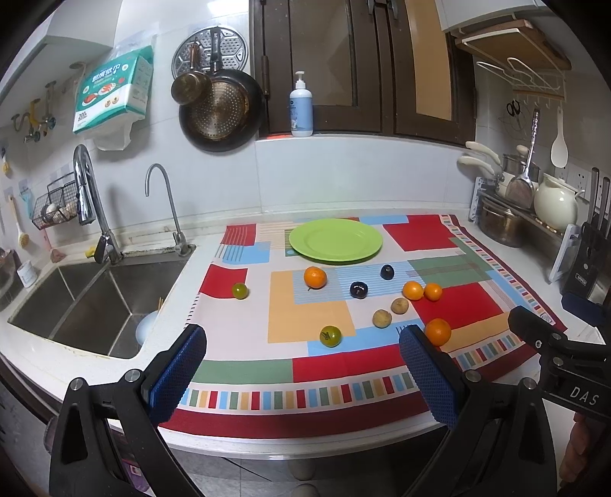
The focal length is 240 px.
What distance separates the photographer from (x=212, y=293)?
399 millimetres

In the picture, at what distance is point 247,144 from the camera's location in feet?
1.776

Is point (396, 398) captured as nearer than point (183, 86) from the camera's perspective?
Yes

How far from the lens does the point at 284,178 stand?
59.9 centimetres

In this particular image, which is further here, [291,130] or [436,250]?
[291,130]

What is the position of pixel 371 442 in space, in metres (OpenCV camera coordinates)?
(0.071, 0.190, 0.183)

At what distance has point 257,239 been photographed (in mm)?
592

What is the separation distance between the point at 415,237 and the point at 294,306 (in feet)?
1.287

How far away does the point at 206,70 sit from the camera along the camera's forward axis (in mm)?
404

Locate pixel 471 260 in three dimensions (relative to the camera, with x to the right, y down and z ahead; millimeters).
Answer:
(408, 2, 463)

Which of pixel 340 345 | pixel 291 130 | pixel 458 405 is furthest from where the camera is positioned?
pixel 291 130

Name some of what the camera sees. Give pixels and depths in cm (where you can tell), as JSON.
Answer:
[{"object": "small green fruit", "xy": [240, 290], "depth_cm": 38.7}, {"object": "orange", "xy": [315, 277], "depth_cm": 39.6}, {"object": "patterned cloth", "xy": [309, 317], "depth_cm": 35.3}, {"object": "dark plum", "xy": [387, 272], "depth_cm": 41.6}, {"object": "green plate", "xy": [336, 239], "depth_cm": 56.1}, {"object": "sink", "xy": [99, 302]}]

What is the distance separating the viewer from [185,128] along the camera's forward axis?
471 mm

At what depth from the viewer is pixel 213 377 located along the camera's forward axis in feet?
0.851

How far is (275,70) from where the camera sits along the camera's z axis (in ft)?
1.607

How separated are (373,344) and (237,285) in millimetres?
239

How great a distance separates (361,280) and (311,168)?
33.4cm

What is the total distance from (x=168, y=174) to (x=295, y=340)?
0.565 m
